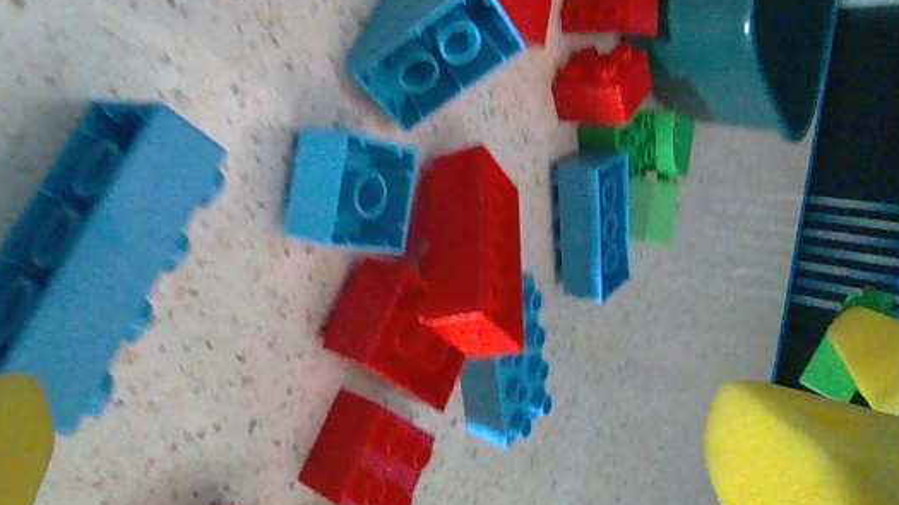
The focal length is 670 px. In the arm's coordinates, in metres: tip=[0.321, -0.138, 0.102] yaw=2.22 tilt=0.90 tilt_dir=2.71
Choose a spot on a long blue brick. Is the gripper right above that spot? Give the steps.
Long blue brick: at (74, 257)
Going straight down, the gripper lands at: (153, 318)
Gap right in the picture ≈ -0.016 m
Gap up in the picture ≈ 0.015 m
Picture right, in the arm's axes = (cos(yaw), sin(yaw)) = (cos(2.22), sin(2.22)) = (-0.605, 0.797)
Picture up, in the arm's axes = (-sin(yaw), cos(yaw)) = (-0.797, -0.605)
Move = gap right · picture right + gap up · picture up = -0.016 · (-0.605, 0.797) + 0.015 · (-0.797, -0.605) = (-0.002, -0.022) m
Goal = tip + move = (0.321, -0.138) + (-0.002, -0.022) = (0.319, -0.160) m
Distance to move = √((-0.002)² + (-0.022)²) = 0.022 m
Lined up (within 0.02 m)? 0.022 ≥ 0.02, so no
